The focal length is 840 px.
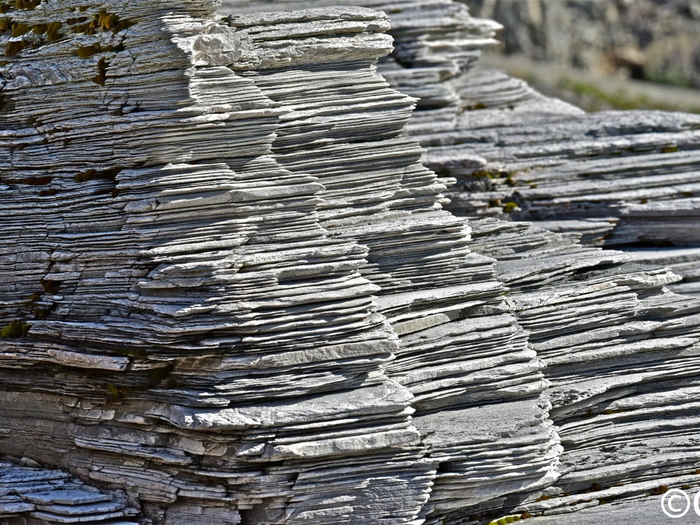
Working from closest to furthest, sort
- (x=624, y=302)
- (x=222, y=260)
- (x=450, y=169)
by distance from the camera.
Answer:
(x=222, y=260) < (x=624, y=302) < (x=450, y=169)

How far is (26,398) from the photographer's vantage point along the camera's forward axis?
44.3 feet

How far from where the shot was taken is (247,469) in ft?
39.0

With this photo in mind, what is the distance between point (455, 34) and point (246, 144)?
10158mm

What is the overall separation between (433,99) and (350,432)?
9.76 meters

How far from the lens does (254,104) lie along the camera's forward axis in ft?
40.8

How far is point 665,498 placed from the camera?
14.0 metres

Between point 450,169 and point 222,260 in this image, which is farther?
point 450,169

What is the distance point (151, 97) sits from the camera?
486 inches

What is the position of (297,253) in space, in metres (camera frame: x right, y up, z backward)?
(-0.76, 0.13, -12.13)

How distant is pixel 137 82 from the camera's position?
12376 millimetres

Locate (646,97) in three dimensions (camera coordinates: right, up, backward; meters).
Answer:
(17.73, 9.85, -49.99)

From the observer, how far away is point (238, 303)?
11.6m

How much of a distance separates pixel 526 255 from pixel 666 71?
143 feet

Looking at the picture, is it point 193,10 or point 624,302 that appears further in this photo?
point 624,302

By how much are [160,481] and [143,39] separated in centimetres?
652

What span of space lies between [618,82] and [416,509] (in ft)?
155

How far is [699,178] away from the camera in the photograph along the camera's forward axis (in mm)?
18091

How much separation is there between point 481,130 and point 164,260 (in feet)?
31.3

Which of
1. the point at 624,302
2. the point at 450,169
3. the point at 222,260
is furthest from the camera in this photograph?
the point at 450,169

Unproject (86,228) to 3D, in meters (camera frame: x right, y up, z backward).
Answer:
(-4.03, 0.51, -12.81)

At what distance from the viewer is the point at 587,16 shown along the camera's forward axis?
54.0 metres

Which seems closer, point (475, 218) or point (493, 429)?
point (493, 429)
